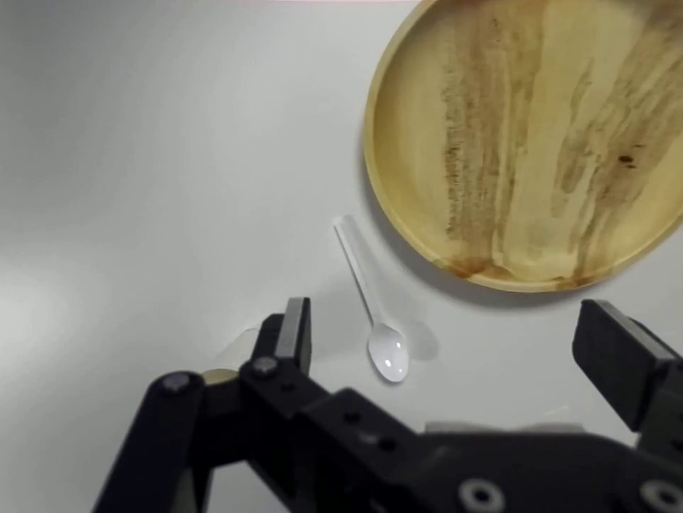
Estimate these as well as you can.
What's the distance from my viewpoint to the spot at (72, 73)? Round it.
About 45 centimeters from the camera.
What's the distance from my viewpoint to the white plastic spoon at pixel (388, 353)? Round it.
About 48 centimeters from the camera.
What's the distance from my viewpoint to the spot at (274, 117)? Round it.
About 43 centimeters from the camera.
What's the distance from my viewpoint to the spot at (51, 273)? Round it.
About 51 centimeters from the camera.
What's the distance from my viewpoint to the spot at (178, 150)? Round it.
About 46 centimeters from the camera.
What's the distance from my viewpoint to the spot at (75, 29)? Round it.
About 43 centimeters from the camera.
